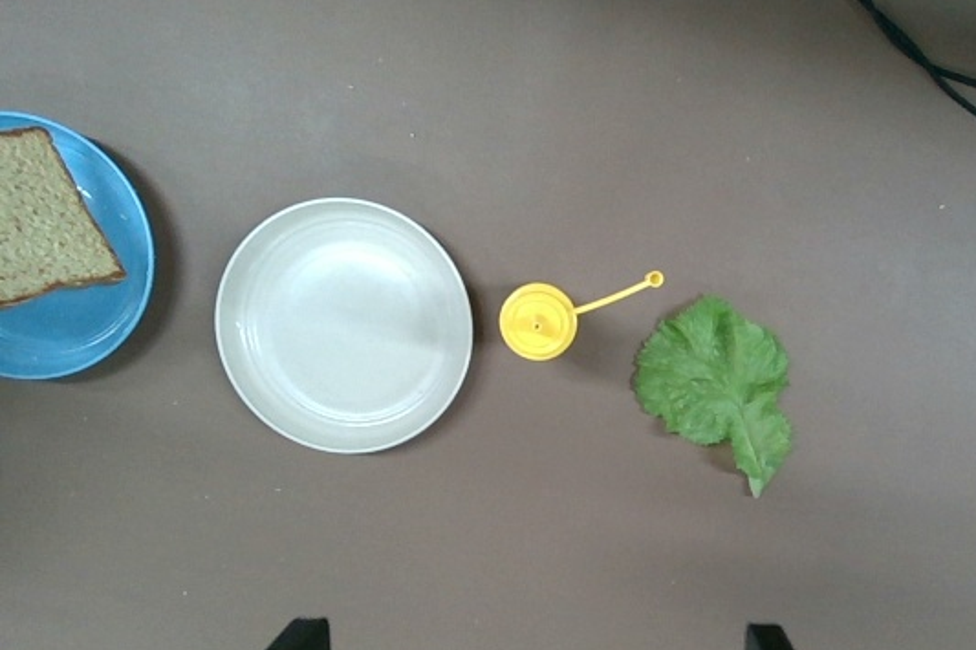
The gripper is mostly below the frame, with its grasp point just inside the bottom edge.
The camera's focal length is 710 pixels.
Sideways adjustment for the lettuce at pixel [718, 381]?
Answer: The horizontal offset in the image from the tool tip to the lettuce at pixel [718, 381] is 11.9cm to the right.
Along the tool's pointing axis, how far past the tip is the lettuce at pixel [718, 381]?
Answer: The lettuce at pixel [718, 381] lies ahead of the gripper tips, along the gripper axis, by 41.8cm.
